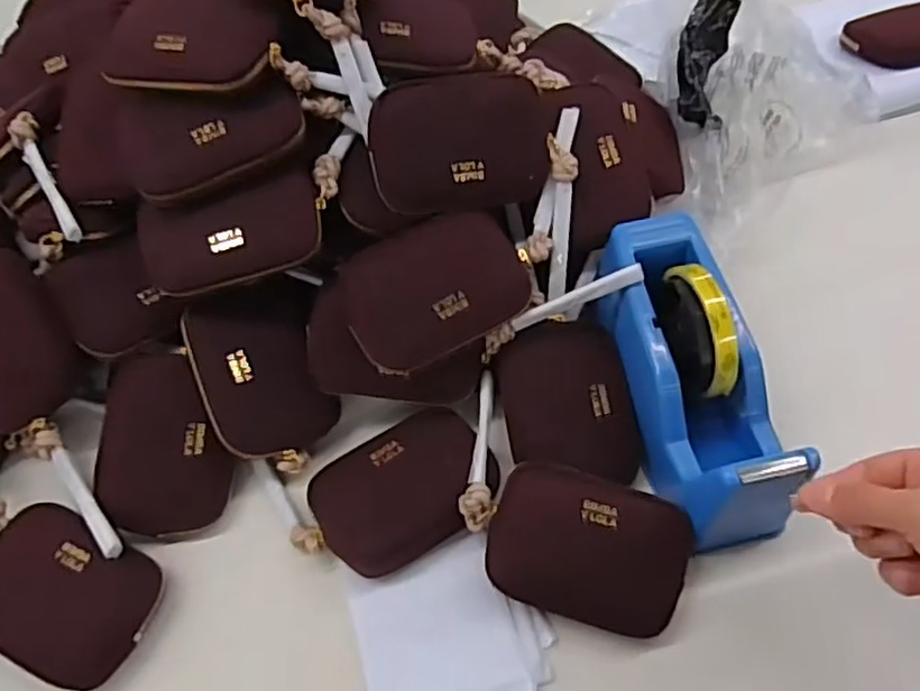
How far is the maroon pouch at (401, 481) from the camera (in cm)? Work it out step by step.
Edges: (318, 527), (474, 436)
Physical span ≈ 11.7 cm
Apparent span = √((474 − 318)² + (527 − 436)²) = 181 px
Focal length ≈ 720 px
Depth = focal length × physical span ÷ apparent span = 720 × 11.7 ÷ 181 = 46.5 cm
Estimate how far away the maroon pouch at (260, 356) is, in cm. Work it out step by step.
Edges: (238, 288), (283, 451)
Physical span ≈ 11.3 cm
Apparent span = √((283 − 238)² + (451 − 288)²) = 169 px
Depth = focal length × physical span ÷ apparent span = 720 × 11.3 ÷ 169 = 48.1 cm
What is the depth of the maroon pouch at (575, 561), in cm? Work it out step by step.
Edges: (491, 518), (684, 582)
Physical span ≈ 12.2 cm
Apparent span = √((684 − 491)² + (582 − 518)²) = 203 px
Depth = focal length × physical span ÷ apparent span = 720 × 12.2 ÷ 203 = 43.3 cm
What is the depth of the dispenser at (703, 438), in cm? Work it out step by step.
Edges: (613, 230), (777, 535)
Physical span ≈ 21.6 cm
Apparent span = √((777 − 613)² + (535 − 230)²) = 346 px
Depth = focal length × physical span ÷ apparent span = 720 × 21.6 ÷ 346 = 44.9 cm
